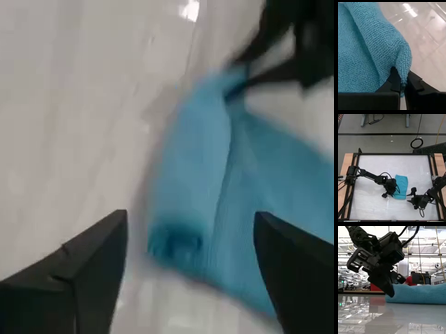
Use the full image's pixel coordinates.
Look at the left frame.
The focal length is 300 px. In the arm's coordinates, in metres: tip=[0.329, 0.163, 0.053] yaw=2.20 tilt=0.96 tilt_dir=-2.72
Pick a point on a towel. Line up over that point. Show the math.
Towel: pixel (237, 213)
Going straight down, the gripper lands at: (148, 265)
Gap right in the picture ~ 0.062 m
Gap up in the picture ~ 0.039 m
Picture right, in the arm's axes = (cos(yaw), sin(yaw)) = (cos(2.20), sin(2.20)) = (-0.589, 0.808)
Picture up, in the arm's axes = (-sin(yaw), cos(yaw)) = (-0.808, -0.589)
Move = gap right * picture right + gap up * picture up = 0.062 * (-0.589, 0.808) + 0.039 * (-0.808, -0.589) = (-0.068, 0.027) m
Target = tip + move = (0.329, 0.163) + (-0.068, 0.027) = (0.261, 0.190) m
Length of the move = sqrt((-0.068)**2 + 0.027**2) = 0.073 m
Lined up before the move (within 0.02 m)? 0.073 >= 0.02, so no
